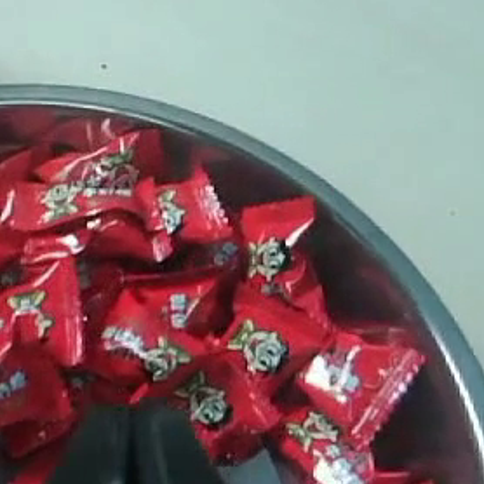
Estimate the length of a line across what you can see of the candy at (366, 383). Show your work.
Physical size: about 2.4 cm
Endpoints: (322, 351), (395, 404)
Size in the image = sqrt((395 - 322)^2 + (404 - 351)^2) = 90 px
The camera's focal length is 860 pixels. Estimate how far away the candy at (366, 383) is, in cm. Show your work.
Distance = focal length * physical size / size in the image = 860 * 2.4 / 90 = 22.9 cm
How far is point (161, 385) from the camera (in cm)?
22.7
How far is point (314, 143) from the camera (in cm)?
31.2
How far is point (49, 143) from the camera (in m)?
0.270
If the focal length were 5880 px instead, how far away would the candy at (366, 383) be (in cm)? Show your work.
Distance = focal length * physical size / size in the image = 5880 * 2.4 / 90 = 156.8 cm
